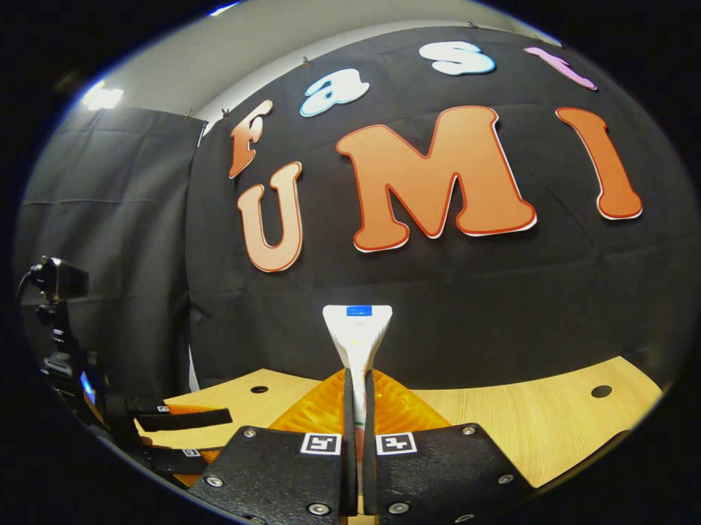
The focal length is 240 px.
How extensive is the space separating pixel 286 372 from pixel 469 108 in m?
0.906

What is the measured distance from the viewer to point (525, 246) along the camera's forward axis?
0.319 meters

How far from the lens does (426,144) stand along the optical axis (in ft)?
1.256

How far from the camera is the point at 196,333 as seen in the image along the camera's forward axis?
2.301 ft

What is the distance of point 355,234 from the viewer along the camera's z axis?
18.93 inches

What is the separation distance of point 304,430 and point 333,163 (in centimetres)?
54.7

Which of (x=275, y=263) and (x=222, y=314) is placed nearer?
(x=275, y=263)

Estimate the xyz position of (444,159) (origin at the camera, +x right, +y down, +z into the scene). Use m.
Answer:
(0.172, -0.219, 0.368)

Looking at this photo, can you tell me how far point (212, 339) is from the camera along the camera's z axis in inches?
27.43

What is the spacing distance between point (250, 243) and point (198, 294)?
0.323 metres

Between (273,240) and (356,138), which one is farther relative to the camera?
(273,240)

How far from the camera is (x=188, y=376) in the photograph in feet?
2.129

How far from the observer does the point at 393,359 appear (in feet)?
1.520

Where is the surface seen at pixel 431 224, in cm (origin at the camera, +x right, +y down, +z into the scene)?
(14.7, -7.9, 39.8)

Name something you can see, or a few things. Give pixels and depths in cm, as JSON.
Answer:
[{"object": "tube", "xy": [358, 332], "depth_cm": 14.7}]

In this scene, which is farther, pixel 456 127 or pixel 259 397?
pixel 259 397

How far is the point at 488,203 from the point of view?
34.0 centimetres

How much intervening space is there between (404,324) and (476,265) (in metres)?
0.192
